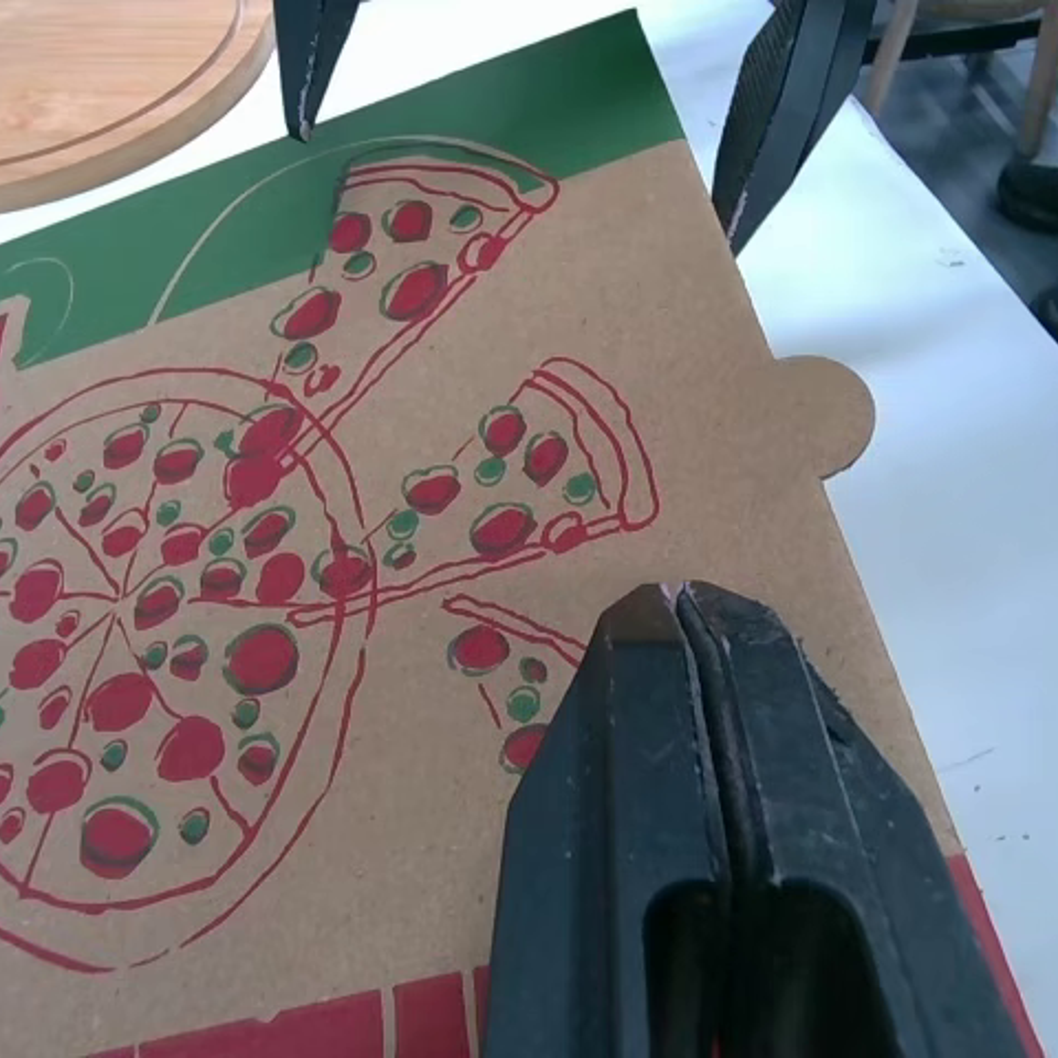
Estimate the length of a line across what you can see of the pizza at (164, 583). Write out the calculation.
Real span ≈ 9.2 cm
Opposite edges: (66, 964), (220, 371)
Span in the image = √((220 - 66)² + (964 - 371)²) = 613 px
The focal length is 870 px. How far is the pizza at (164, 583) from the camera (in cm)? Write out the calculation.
Depth = focal length × real span / span in the image = 870 × 9.2 / 613 = 13.1 cm
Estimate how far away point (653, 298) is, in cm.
13.3
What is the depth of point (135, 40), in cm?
32.0
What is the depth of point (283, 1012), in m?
0.095
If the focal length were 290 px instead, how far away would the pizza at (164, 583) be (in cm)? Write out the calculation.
Depth = focal length × real span / span in the image = 290 × 9.2 / 613 = 4.4 cm
